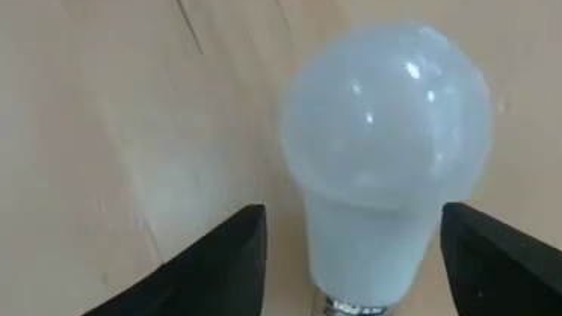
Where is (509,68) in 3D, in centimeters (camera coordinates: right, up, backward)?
(8.0, 3.1, -16.3)

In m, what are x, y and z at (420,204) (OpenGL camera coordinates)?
(0.044, -0.014, -0.149)

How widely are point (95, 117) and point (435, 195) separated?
0.393 ft

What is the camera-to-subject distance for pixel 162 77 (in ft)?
0.581

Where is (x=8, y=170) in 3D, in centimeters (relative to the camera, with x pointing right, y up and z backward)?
(-9.5, -0.4, -18.0)

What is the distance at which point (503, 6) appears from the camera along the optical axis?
0.165 meters

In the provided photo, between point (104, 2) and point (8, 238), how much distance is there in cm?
8.9

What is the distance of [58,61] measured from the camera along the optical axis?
182mm

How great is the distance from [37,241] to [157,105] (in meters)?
0.062

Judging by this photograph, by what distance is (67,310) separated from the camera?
173 mm

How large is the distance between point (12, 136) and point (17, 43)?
34 millimetres

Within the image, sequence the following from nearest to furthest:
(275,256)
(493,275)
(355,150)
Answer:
1. (493,275)
2. (355,150)
3. (275,256)

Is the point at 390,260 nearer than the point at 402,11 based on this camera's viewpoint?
Yes

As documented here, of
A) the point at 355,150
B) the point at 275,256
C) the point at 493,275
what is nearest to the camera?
the point at 493,275

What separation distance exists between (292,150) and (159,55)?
0.206 feet

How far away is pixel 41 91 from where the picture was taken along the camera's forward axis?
0.182 meters

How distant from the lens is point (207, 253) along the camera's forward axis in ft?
0.265

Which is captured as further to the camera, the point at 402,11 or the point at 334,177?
the point at 402,11

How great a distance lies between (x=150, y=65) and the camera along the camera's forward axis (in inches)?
7.01

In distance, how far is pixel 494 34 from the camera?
0.164 m

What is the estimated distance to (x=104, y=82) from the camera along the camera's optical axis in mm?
179

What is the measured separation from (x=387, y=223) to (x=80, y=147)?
10.9 cm
